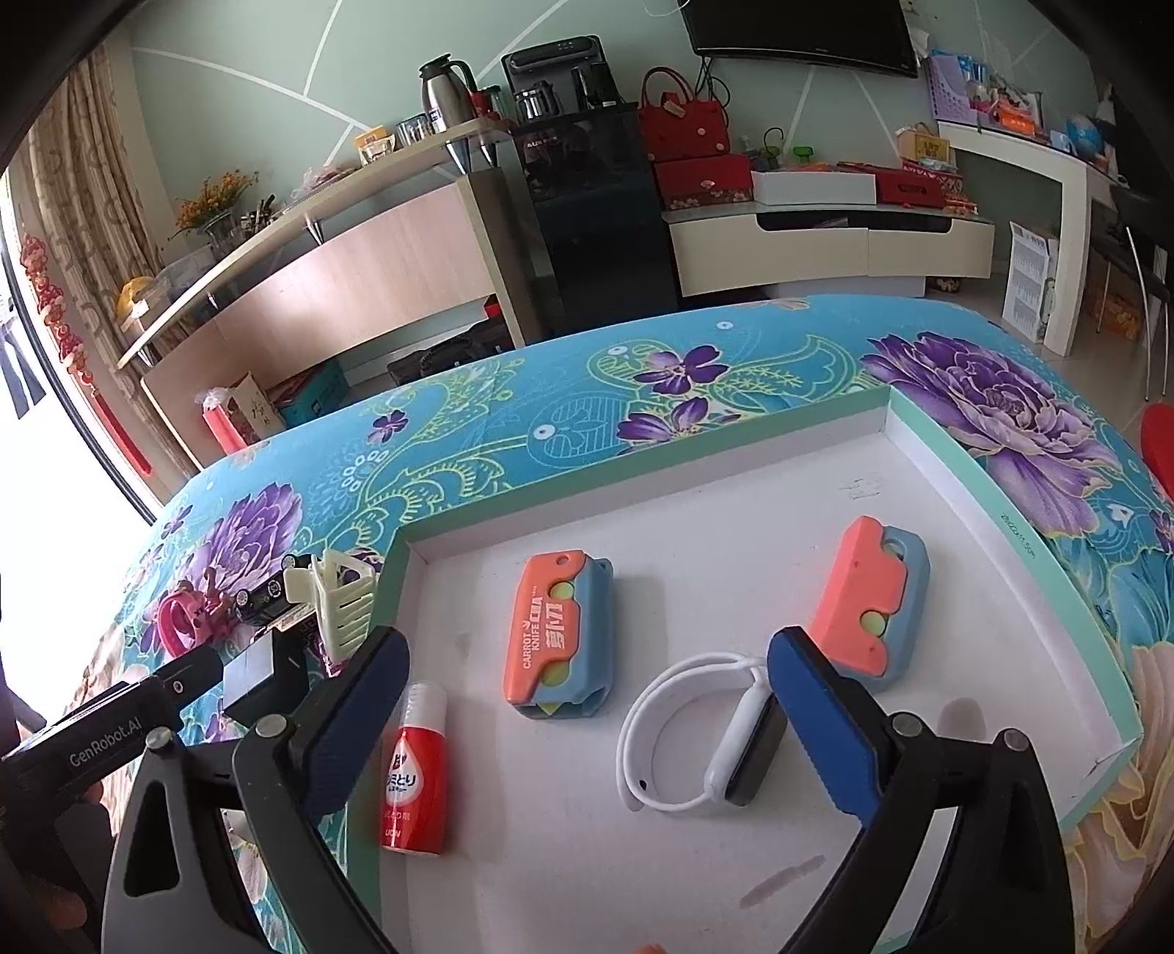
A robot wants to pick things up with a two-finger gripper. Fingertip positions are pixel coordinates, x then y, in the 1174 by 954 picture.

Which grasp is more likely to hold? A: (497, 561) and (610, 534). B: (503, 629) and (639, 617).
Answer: B

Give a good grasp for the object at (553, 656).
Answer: [[500, 644], [641, 630]]

